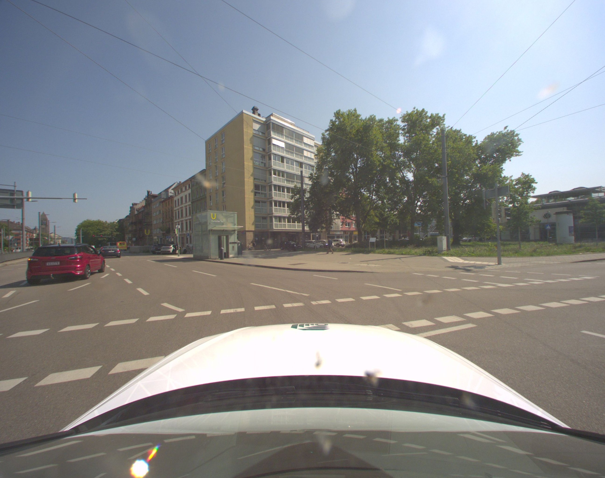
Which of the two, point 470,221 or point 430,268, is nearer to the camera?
point 430,268

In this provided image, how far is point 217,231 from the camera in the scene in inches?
798

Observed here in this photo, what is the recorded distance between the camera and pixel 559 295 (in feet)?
17.9

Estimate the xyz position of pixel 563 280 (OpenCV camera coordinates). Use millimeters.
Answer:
(8416, 1399, 7426)

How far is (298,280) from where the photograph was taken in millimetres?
8446

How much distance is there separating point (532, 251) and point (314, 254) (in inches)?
638

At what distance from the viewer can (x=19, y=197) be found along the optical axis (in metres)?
18.3

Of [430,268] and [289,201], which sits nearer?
[430,268]

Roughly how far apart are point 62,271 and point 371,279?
478 inches

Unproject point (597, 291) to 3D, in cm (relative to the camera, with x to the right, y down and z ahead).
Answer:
(752, 136, 585)

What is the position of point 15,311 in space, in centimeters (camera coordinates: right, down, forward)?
(-663, 165, 515)

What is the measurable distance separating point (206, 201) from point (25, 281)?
1567 inches

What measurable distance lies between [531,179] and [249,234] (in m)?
41.6

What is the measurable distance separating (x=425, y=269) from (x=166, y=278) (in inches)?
464

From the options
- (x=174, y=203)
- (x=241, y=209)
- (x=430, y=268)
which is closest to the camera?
(x=430, y=268)

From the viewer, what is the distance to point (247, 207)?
37.0 meters

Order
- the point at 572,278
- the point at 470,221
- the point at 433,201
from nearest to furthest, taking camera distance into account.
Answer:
the point at 572,278
the point at 433,201
the point at 470,221

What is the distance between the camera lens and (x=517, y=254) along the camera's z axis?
15.6 metres

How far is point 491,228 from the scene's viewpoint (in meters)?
34.9

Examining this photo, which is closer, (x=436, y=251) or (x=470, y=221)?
(x=436, y=251)

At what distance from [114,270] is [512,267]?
68.5 ft

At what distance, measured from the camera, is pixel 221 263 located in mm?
15653

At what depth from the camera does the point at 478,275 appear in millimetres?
8932
